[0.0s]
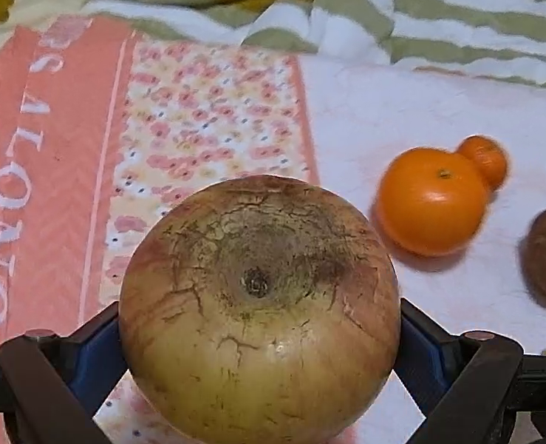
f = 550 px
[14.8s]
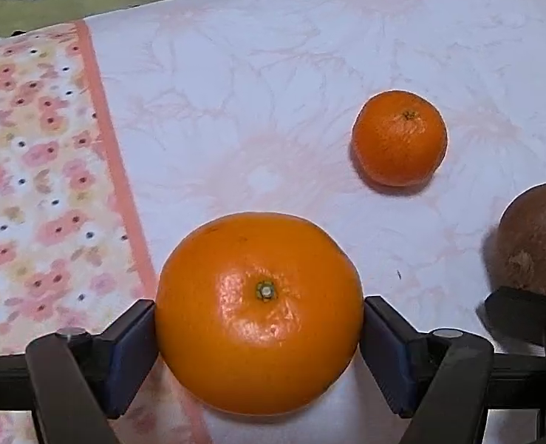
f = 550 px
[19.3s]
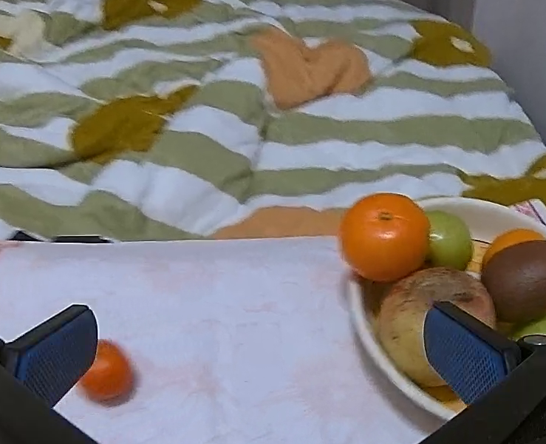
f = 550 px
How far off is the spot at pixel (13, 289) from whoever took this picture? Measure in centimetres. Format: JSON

{"answer_cm": 35.9}

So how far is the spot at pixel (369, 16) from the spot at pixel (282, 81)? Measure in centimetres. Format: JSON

{"answer_cm": 40.9}

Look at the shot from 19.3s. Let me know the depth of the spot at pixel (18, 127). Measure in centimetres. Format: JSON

{"answer_cm": 76.3}

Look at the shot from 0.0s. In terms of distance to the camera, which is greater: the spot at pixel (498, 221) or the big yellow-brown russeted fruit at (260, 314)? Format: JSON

{"answer": "spot at pixel (498, 221)"}

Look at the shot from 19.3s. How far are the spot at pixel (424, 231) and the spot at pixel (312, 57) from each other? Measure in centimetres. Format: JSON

{"answer_cm": 67.4}

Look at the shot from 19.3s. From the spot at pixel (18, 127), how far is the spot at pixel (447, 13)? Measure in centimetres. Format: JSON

{"answer_cm": 113.2}

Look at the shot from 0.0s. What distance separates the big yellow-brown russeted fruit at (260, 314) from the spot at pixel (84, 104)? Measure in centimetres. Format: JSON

{"answer_cm": 22.4}

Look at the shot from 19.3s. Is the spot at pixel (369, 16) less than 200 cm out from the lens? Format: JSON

{"answer": true}

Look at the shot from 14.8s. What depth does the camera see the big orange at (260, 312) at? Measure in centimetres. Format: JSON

{"answer_cm": 13.2}

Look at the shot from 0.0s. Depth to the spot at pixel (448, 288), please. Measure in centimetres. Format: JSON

{"answer_cm": 27.7}

